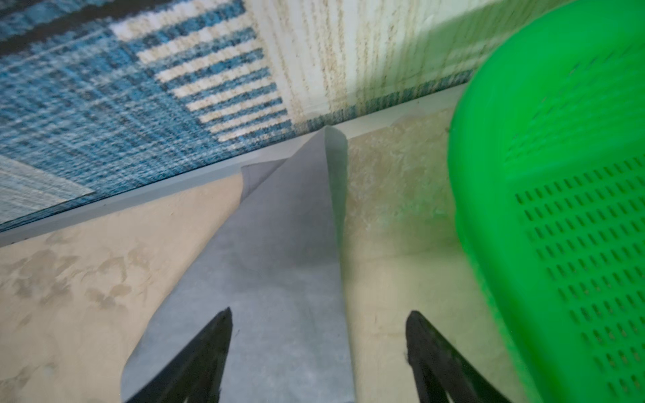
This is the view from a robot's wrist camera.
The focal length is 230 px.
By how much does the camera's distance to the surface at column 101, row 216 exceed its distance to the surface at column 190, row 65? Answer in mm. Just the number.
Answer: 66
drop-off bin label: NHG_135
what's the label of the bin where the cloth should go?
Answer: the cloth should go in the bin labelled NHG_135.
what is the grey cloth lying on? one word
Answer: floor
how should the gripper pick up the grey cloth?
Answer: pinch a raised fold gently
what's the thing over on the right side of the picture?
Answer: a green plastic basket
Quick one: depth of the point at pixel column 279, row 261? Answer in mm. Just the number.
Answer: 172
